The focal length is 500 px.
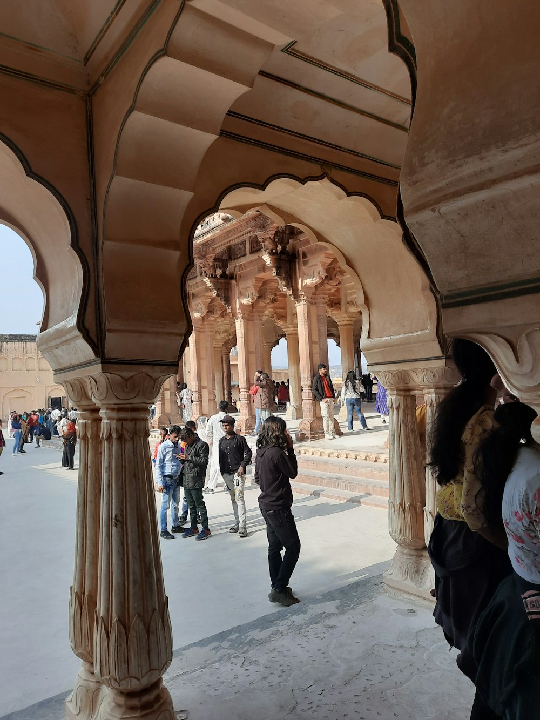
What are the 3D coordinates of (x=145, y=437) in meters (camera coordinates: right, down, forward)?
(-0.63, 0.40, 2.53)

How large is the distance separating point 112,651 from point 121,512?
2.01 feet

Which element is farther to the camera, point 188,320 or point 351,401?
point 351,401

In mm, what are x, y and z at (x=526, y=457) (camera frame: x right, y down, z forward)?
(610, 231, 1184)

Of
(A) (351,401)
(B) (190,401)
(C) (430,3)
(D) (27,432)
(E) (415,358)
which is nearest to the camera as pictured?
(C) (430,3)

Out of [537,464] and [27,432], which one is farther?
[27,432]

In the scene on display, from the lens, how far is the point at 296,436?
10742 millimetres

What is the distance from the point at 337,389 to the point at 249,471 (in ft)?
41.0

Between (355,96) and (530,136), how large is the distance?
2287 millimetres

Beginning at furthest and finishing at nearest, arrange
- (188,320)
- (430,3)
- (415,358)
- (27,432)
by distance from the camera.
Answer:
(27,432)
(415,358)
(188,320)
(430,3)

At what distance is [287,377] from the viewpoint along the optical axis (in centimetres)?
3428

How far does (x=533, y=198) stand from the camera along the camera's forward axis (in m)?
0.87

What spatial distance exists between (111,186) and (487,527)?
79.4 inches

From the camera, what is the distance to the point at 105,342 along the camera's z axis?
236 centimetres

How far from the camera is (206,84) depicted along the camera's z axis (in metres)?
2.02

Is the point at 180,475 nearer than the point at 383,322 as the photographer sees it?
No

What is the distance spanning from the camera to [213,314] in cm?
1495

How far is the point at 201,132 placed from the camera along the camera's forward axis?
2.20 m

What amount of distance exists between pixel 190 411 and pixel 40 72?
1309 centimetres

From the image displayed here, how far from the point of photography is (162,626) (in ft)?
7.83

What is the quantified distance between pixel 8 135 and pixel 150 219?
2.22 feet

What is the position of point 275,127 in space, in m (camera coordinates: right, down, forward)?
(0.03, -1.37, 2.92)

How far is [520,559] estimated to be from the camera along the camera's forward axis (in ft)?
3.84
